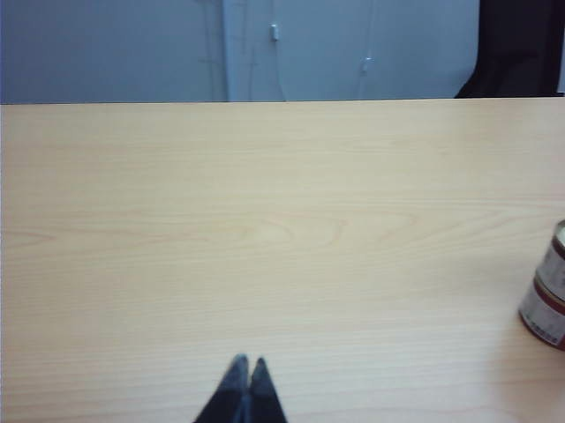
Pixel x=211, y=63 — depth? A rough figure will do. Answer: around 180 centimeters
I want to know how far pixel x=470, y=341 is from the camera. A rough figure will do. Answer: around 27 centimeters
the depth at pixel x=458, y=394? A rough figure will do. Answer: around 24 centimeters
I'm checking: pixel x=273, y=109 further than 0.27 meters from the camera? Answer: yes
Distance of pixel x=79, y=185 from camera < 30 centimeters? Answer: no
